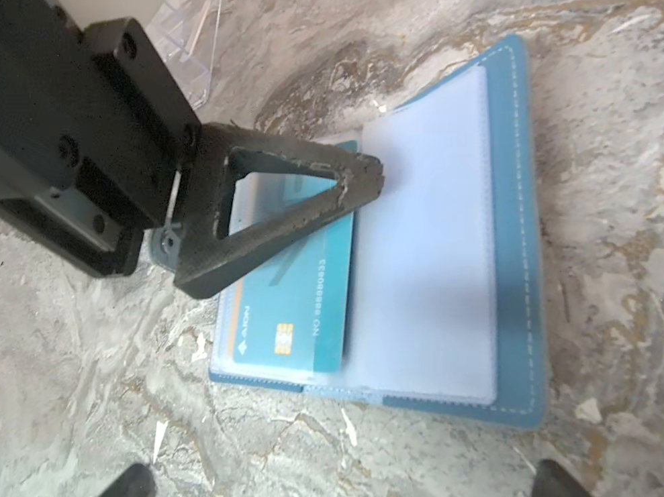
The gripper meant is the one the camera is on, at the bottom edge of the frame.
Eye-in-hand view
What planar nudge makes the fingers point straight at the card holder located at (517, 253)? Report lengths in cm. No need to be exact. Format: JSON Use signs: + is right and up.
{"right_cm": 5, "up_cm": 3}
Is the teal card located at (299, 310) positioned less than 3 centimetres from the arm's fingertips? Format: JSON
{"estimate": false}
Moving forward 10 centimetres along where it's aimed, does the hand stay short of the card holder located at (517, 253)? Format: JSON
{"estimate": false}
